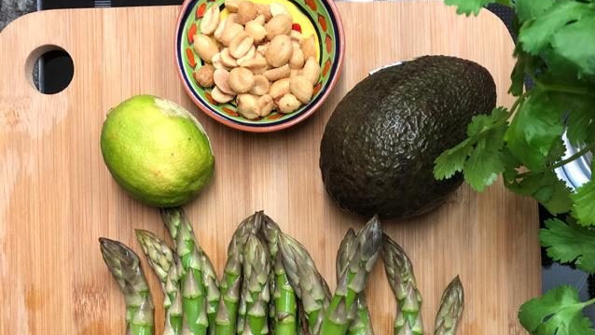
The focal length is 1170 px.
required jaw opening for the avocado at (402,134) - 6.9 cm
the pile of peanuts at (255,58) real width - 5.6 cm
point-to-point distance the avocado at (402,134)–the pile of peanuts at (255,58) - 9.1 cm
